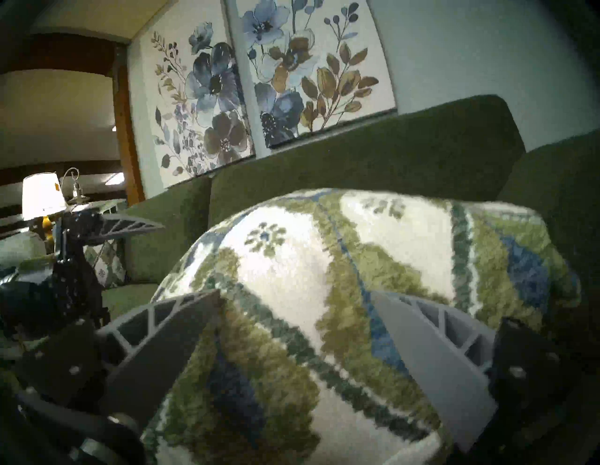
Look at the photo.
distance the spot at pixel 101,347 and the spot at pixel 197,104
[A] 86.1 centimetres
[B] 457.3 centimetres
[C] 150.2 centimetres
[D] 262.1 centimetres
[C]
distance the spot at pixel 385,303 and the spot at pixel 258,100
[A] 120.8 centimetres
[B] 73.3 centimetres
[A]
distance the spot at pixel 414,88 and the spot at pixel 354,154
[A] 90.9 centimetres
[B] 49.9 centimetres
[B]
